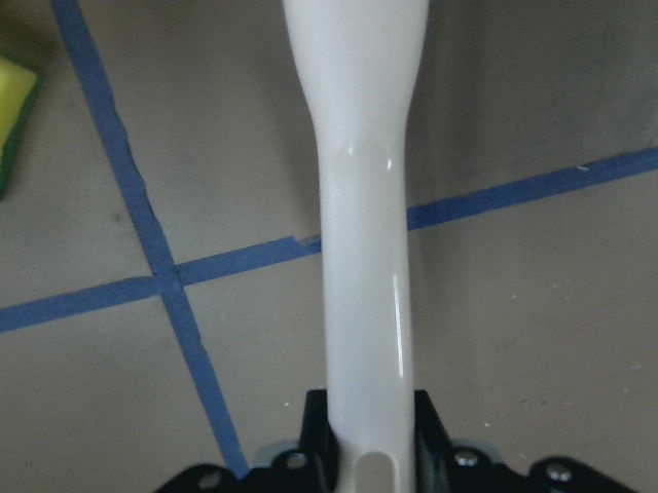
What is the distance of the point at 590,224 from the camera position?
8.07 inches

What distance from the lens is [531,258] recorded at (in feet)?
0.681

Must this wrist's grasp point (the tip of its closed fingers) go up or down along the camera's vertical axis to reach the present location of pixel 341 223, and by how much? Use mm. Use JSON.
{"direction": "up", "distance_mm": 64}

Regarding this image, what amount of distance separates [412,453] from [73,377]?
15.4 centimetres

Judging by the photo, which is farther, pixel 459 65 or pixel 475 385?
pixel 475 385

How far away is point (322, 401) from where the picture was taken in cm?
14.6

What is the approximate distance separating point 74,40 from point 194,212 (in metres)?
0.071

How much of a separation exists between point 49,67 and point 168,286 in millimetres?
90

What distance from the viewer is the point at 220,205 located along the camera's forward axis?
0.614 ft

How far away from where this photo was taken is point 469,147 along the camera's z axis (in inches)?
7.43

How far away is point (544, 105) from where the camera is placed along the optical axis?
18.6 centimetres

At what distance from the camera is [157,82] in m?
0.170

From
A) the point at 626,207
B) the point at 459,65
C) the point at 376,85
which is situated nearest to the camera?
the point at 376,85

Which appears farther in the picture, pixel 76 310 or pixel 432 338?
pixel 432 338

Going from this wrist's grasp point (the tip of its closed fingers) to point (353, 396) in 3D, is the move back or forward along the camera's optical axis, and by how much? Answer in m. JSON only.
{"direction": "back", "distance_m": 0.036}

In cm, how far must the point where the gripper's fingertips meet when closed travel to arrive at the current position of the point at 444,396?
8.1

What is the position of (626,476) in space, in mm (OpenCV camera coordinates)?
(161, 124, 257)

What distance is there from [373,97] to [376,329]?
61mm

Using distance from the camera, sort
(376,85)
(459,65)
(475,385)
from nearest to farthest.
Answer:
(376,85) → (459,65) → (475,385)

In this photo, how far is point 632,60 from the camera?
0.602 feet

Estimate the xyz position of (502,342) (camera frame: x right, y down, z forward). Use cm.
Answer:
(7.9, 4.4, 22.0)

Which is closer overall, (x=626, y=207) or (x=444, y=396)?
(x=626, y=207)

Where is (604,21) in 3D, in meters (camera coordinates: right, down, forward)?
(0.103, -0.085, 0.178)

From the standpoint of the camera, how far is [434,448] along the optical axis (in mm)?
121

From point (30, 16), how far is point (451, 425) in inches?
9.53

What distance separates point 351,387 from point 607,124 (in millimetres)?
152

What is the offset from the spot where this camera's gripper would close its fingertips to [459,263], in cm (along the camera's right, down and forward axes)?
(4.3, -5.1, 4.5)
